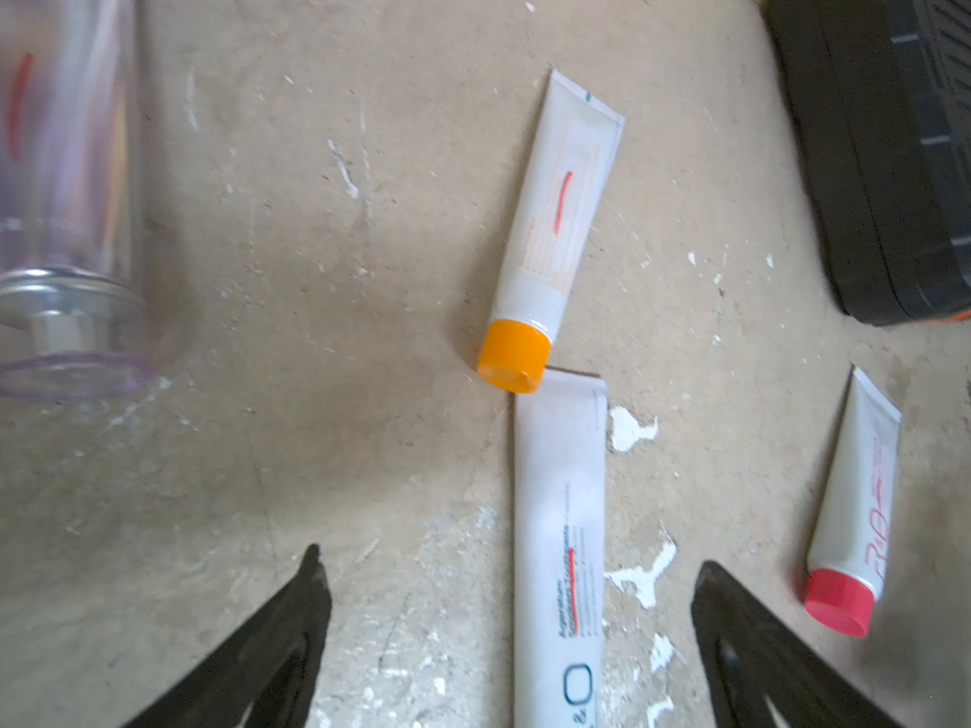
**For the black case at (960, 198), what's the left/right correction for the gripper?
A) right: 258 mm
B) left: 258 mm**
A) right: 258 mm

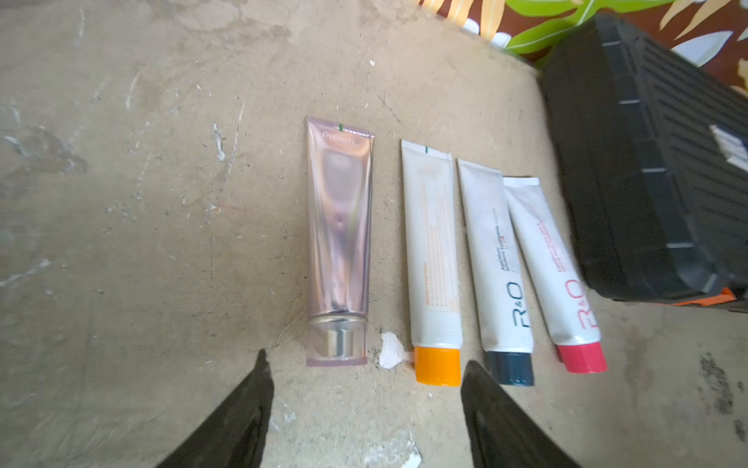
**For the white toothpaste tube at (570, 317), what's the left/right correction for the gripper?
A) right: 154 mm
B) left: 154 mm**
A) right: 154 mm

